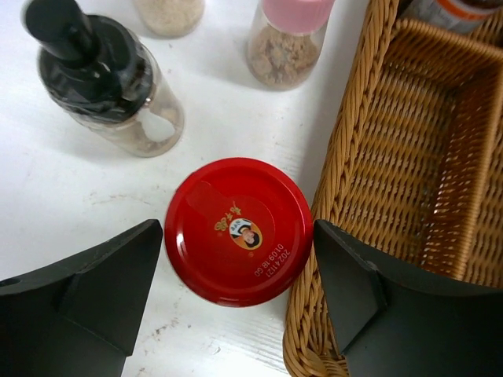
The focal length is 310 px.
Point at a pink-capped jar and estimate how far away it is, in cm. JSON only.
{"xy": [288, 27], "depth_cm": 20.1}
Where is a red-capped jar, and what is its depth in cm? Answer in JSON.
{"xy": [238, 227], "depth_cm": 13.3}
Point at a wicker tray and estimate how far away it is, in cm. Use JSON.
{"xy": [411, 182], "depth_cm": 26.8}
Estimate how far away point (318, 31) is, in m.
0.212
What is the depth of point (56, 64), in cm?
15.8
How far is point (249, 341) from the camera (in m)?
0.259
